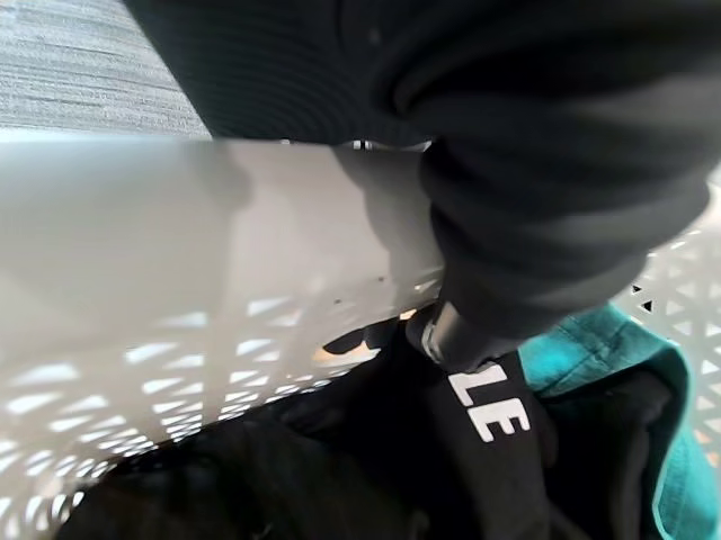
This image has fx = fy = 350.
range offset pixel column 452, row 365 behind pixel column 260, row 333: 2.5 cm.
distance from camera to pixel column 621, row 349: 17.1 cm.
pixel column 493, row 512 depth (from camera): 12.9 cm.
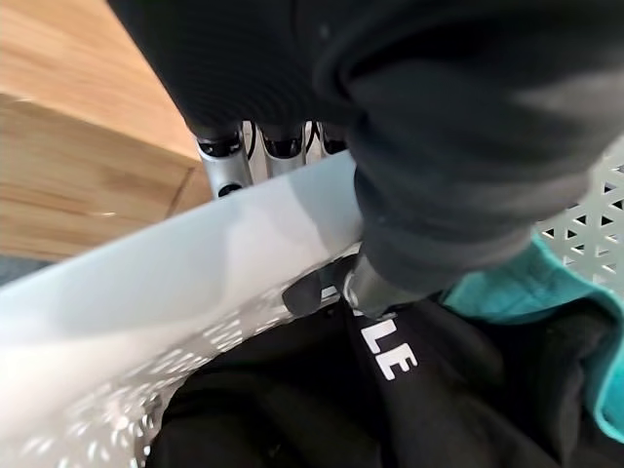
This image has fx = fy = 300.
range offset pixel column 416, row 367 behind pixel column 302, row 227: 8.0 cm.
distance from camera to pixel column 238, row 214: 6.8 cm.
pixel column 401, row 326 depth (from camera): 16.6 cm.
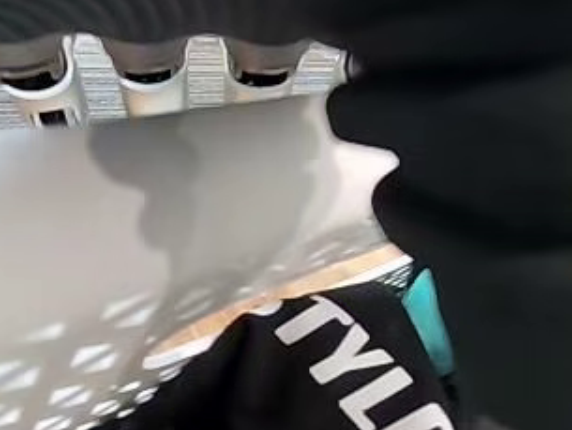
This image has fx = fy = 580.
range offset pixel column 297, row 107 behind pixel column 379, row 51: 4.5 cm.
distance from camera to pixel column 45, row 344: 8.2 cm.
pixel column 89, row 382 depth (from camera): 12.6 cm.
